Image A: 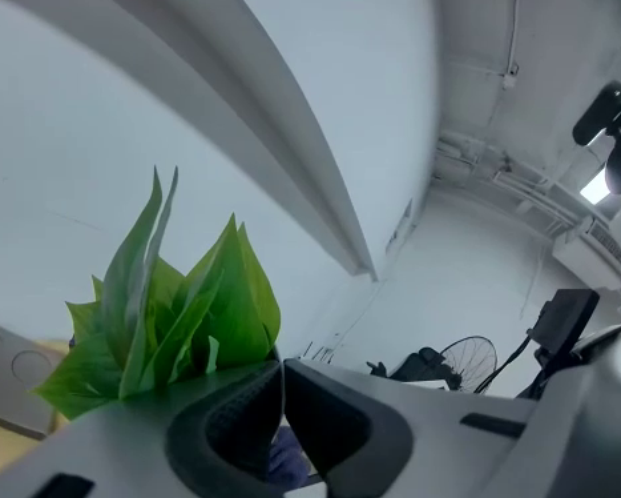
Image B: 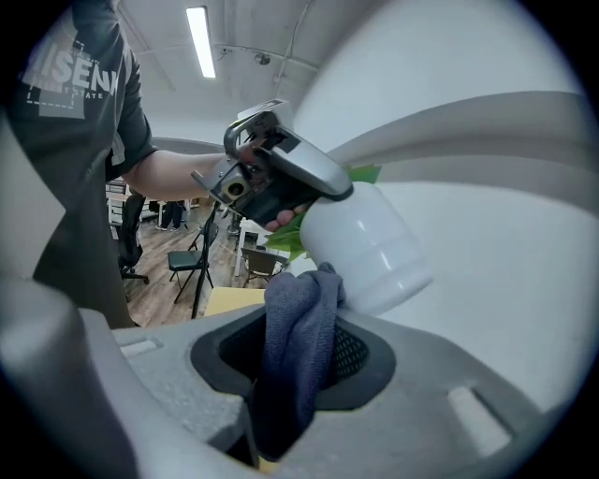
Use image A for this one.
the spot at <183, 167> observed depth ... 15 inches
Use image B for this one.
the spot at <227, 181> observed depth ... 5 inches
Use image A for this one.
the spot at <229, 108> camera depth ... 16 inches
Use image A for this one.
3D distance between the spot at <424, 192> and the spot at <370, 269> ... 51 inches
